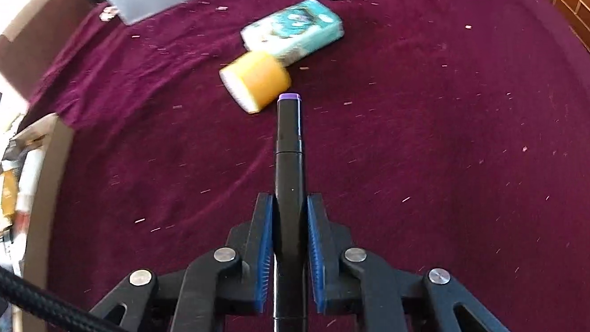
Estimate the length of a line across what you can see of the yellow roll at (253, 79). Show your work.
Physical size ≈ 4.3 cm
Opposite edges: (232, 96), (279, 61)
Size in pixels = √((279 − 232)² + (96 − 61)²) = 59 px
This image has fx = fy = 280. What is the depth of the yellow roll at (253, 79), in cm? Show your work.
Depth = focal length × physical size ÷ size in pixels = 280 × 4.3 ÷ 59 = 20.4 cm
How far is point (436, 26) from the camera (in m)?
0.209
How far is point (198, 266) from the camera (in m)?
0.071
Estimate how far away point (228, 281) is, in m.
0.070
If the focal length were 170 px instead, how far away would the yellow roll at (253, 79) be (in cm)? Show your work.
Depth = focal length × physical size ÷ size in pixels = 170 × 4.3 ÷ 59 = 12.4 cm
